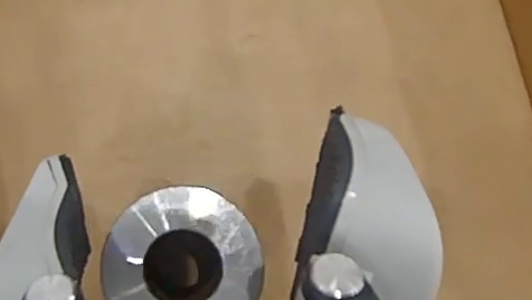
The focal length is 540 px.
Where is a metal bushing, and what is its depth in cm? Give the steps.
Pixel: (180, 268)
Endpoints: (101, 269), (263, 269)
Size in pixels = 263 − 101 = 162 px
Actual size ≈ 3.6 cm
Distance from the camera = focal length × actual size / size in pixels = 540 × 3.6 / 162 = 12.0 cm
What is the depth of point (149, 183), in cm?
17.2
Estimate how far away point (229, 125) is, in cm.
17.5
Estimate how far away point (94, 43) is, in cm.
17.7
